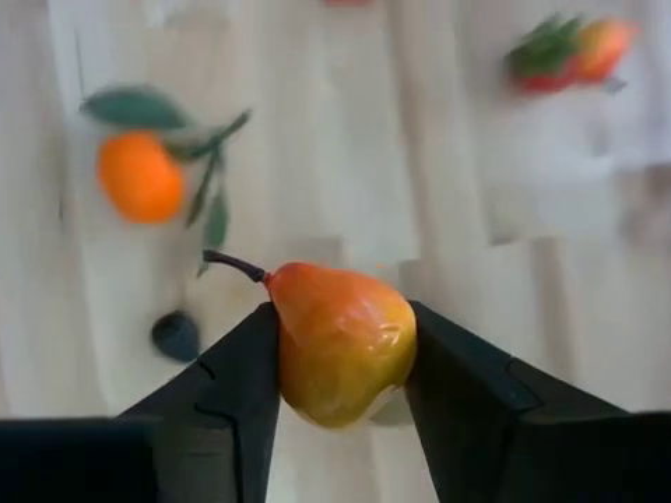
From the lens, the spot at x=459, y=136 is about 267 millimeters away.
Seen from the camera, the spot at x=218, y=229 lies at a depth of 234 millimeters.
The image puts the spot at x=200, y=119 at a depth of 235 millimeters.
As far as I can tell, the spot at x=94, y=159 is 222 millimeters from the camera.
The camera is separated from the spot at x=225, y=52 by 238 millimeters.
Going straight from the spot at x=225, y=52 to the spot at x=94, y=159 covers 89 millimeters.
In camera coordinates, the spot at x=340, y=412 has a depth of 89 millimeters.
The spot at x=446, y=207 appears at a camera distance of 264 millimeters.
